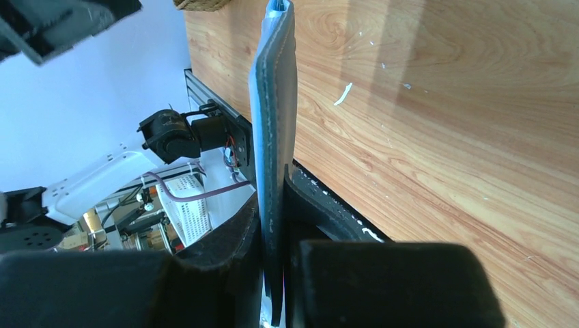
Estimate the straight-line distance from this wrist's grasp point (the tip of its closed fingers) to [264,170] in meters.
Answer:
0.07

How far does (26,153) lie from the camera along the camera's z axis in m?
0.68

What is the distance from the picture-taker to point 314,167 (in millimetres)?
351

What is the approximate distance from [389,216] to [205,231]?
0.91 m

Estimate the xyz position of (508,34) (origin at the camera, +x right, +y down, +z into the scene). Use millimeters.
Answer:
(115, -66, 151)

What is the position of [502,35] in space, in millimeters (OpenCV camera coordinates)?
(114, -67, 153)

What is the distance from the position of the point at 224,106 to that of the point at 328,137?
0.33 m

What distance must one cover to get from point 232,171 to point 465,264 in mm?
617

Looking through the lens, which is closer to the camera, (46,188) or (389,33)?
(389,33)

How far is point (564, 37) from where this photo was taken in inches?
5.24

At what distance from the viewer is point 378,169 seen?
0.26 m

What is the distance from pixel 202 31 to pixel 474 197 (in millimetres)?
561

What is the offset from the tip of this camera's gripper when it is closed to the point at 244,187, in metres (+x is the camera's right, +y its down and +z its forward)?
(-0.080, 0.033, 0.452)

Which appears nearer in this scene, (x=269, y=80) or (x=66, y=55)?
(x=269, y=80)

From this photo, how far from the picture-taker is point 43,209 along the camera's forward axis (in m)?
0.46

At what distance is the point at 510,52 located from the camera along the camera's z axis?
15.2cm

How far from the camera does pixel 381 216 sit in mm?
271

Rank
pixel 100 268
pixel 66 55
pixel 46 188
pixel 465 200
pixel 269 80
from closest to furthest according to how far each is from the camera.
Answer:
pixel 100 268 < pixel 269 80 < pixel 465 200 < pixel 46 188 < pixel 66 55

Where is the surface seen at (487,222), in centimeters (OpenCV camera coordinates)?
(12.9, 3.8, 18.6)

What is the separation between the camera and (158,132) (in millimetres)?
487

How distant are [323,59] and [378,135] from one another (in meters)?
0.09

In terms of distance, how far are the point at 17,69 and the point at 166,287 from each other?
2.675 feet

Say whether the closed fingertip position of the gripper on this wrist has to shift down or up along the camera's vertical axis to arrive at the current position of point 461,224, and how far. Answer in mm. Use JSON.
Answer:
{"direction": "down", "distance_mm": 25}

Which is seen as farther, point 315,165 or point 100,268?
point 315,165

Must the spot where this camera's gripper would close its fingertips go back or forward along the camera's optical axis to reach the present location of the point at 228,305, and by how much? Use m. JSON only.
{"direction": "back", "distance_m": 0.091}

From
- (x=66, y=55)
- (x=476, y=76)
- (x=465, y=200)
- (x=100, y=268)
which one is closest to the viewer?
(x=100, y=268)

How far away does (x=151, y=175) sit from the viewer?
0.86 m
